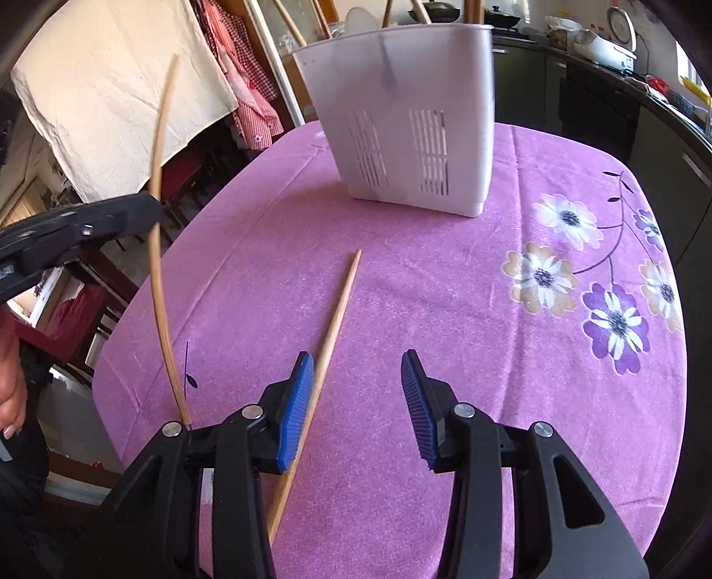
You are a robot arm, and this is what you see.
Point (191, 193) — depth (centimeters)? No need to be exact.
187 cm
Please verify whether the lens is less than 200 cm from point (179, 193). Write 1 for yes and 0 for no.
1
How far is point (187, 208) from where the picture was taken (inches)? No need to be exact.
79 in
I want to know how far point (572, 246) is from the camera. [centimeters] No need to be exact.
17 cm
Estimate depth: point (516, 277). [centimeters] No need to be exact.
17 cm
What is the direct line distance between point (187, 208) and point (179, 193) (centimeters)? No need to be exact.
76 cm
